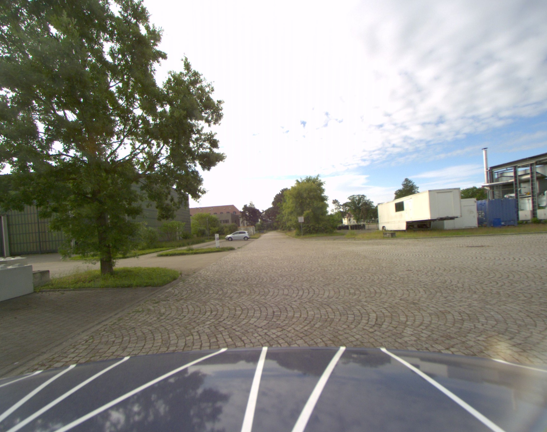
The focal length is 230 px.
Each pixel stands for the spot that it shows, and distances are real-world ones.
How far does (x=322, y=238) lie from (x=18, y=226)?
122 feet

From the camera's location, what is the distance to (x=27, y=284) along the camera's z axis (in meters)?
6.09

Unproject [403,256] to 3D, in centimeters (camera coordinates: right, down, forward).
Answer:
(566, 180, 1019)

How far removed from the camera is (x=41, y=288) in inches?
279

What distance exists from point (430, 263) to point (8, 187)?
545 inches

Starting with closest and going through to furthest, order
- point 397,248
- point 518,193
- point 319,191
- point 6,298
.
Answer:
point 6,298
point 397,248
point 518,193
point 319,191

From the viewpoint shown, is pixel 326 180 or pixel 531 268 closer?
pixel 531 268

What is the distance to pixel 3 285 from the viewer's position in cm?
553

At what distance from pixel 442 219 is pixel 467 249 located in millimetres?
9351

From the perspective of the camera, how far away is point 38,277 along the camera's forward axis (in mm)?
7052

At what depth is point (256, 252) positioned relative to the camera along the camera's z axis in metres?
16.3

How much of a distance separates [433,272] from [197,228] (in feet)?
183

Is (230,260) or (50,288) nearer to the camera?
(50,288)

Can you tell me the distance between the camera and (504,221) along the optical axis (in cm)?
2257

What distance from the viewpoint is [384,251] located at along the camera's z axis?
40.3ft

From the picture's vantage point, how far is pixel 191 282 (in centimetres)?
756

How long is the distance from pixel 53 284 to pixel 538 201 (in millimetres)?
38486

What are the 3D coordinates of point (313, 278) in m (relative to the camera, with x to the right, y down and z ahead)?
(1.26, 1.98, 7.20)

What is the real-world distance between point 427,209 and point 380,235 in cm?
520

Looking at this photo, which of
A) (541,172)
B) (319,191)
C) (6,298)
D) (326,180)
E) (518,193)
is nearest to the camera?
(6,298)

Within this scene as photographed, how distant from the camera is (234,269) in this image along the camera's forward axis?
377 inches

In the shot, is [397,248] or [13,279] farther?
[397,248]

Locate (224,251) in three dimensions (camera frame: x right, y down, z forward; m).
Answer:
(-3.83, 2.73, 17.50)
